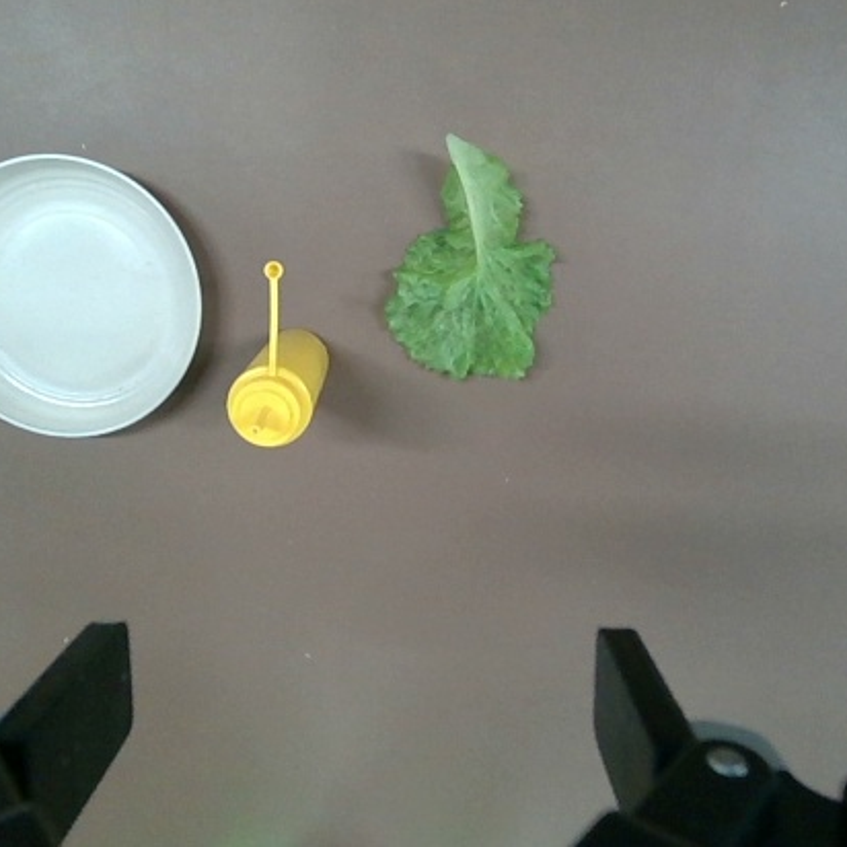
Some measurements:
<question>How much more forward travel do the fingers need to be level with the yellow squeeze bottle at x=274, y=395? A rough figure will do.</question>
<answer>28 centimeters</answer>
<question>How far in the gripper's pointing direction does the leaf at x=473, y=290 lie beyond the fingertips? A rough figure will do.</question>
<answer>40 centimeters</answer>
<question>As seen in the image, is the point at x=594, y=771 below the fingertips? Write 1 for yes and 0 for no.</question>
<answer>1</answer>
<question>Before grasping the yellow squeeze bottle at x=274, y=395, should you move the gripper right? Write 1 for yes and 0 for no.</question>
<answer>0</answer>
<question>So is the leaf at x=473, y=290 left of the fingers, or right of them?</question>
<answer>right</answer>
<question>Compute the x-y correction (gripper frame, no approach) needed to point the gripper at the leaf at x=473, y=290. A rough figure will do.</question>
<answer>right 5 centimeters, then up 6 centimeters</answer>
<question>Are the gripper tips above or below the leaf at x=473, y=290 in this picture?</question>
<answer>below</answer>
